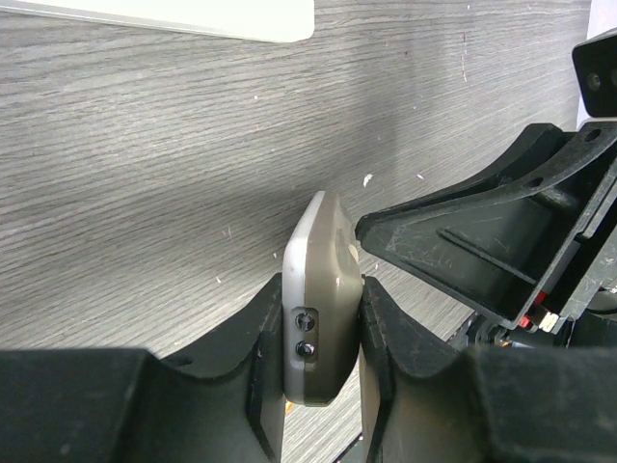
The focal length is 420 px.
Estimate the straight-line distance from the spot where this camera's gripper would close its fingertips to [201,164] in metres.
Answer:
0.075

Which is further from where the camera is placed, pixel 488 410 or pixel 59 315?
pixel 59 315

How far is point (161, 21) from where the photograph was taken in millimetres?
140

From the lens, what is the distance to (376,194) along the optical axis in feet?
0.892

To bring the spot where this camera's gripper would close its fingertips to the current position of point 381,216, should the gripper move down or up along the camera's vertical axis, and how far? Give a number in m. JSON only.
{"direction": "up", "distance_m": 0.026}

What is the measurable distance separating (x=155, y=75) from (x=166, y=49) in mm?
11

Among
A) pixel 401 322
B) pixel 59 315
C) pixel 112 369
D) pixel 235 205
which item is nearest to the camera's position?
pixel 112 369

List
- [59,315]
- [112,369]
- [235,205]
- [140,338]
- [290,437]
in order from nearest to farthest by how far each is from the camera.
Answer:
[112,369], [59,315], [140,338], [235,205], [290,437]

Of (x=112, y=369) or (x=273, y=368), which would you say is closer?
(x=112, y=369)

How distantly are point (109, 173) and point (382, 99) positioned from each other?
16.9 centimetres

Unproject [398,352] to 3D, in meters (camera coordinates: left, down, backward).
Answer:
(-0.017, 0.023, -0.077)

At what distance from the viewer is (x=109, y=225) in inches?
6.17

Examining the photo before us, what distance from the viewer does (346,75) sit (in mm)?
232

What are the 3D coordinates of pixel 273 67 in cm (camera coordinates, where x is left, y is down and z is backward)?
(1.6, -7.7, -19.6)

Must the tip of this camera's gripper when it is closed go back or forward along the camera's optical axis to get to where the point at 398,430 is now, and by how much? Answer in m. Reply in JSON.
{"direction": "back", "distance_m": 0.085}

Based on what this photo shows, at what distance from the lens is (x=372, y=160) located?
0.262m

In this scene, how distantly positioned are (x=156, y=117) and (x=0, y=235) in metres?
0.065

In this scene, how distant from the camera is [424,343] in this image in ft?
0.272

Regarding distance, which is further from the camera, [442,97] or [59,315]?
[442,97]

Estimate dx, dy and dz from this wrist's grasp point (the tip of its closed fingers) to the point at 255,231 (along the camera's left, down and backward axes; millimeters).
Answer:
(30, -19, -57)

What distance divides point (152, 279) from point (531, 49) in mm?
438

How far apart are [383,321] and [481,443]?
5.9 cm

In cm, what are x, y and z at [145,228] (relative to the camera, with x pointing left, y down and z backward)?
(6.4, -0.1, -16.6)

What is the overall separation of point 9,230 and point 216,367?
107 millimetres

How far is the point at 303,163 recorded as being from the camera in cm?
22.0

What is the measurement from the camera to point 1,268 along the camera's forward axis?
13.6 centimetres

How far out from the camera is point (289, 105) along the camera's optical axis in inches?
8.14
